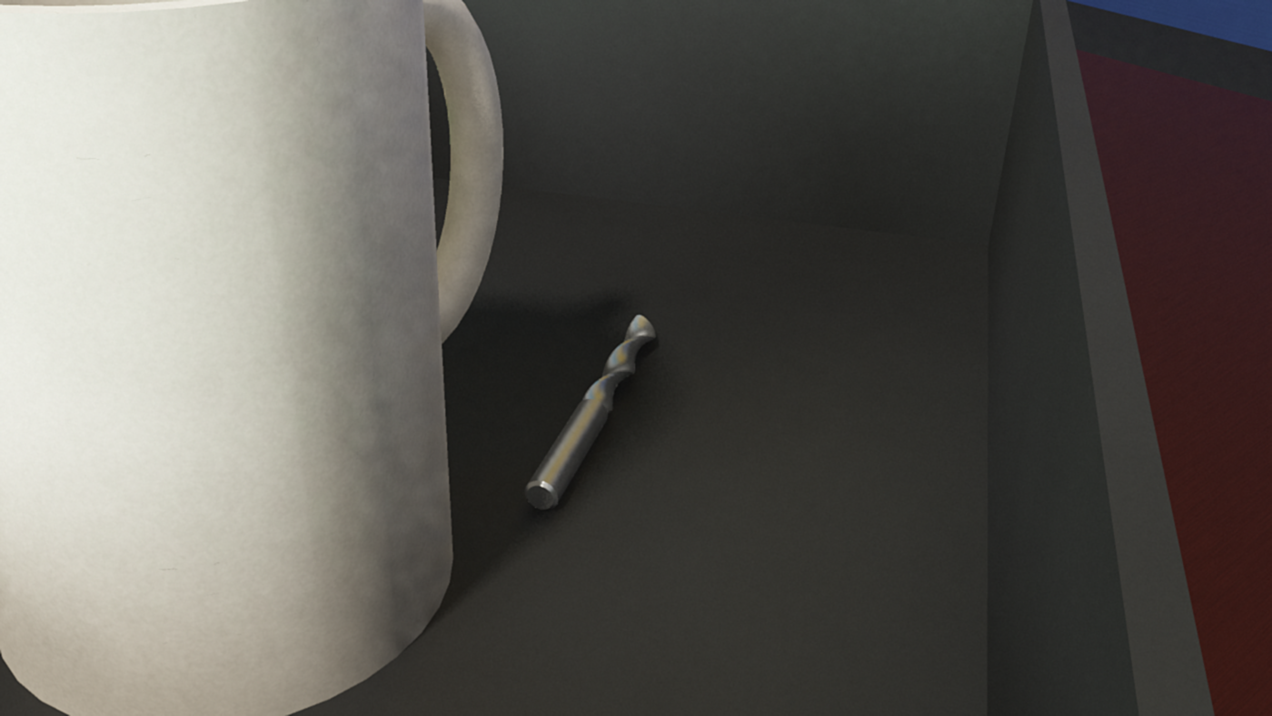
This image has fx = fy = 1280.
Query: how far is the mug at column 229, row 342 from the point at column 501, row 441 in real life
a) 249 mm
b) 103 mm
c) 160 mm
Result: b
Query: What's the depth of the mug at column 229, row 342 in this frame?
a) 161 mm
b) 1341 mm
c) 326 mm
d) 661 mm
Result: a
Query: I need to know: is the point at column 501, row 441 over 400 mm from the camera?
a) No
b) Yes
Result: a
